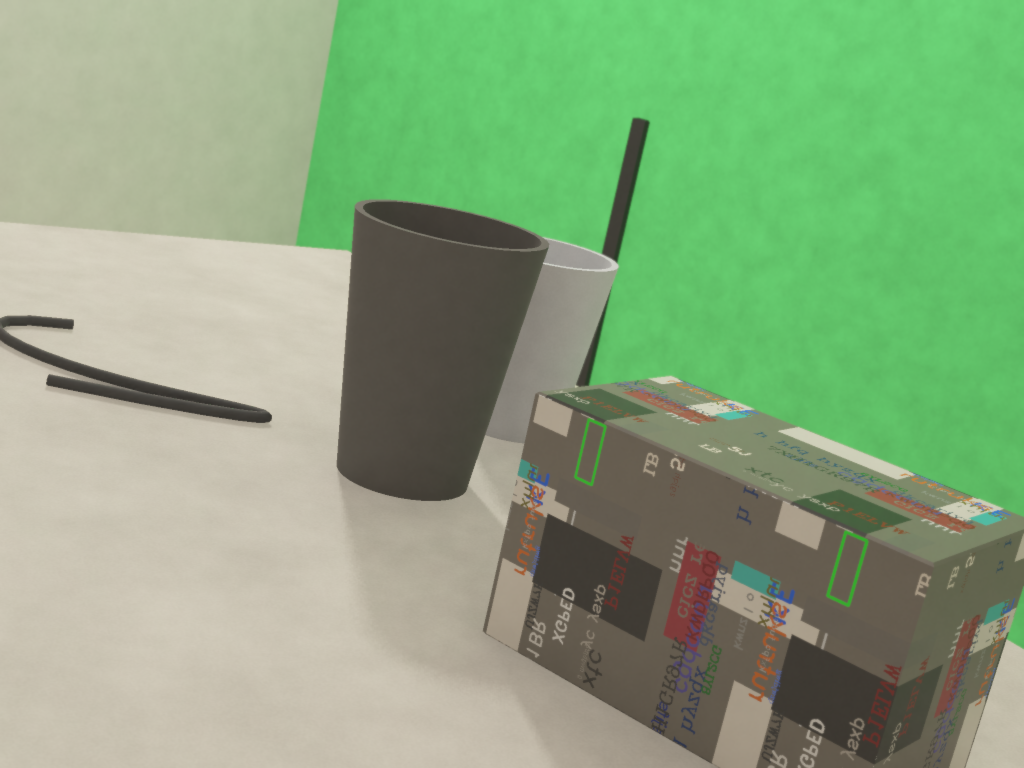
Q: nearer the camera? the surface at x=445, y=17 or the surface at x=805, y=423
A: the surface at x=805, y=423
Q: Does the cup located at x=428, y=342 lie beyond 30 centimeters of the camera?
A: yes
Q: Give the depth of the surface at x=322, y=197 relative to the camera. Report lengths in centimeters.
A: about 409 centimeters
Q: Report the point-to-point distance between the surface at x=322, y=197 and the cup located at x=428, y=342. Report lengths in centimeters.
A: about 360 centimeters
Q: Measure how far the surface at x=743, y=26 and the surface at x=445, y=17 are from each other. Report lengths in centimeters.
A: about 86 centimeters
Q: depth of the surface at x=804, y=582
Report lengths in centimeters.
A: about 40 centimeters
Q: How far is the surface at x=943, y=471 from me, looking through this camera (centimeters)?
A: about 300 centimeters
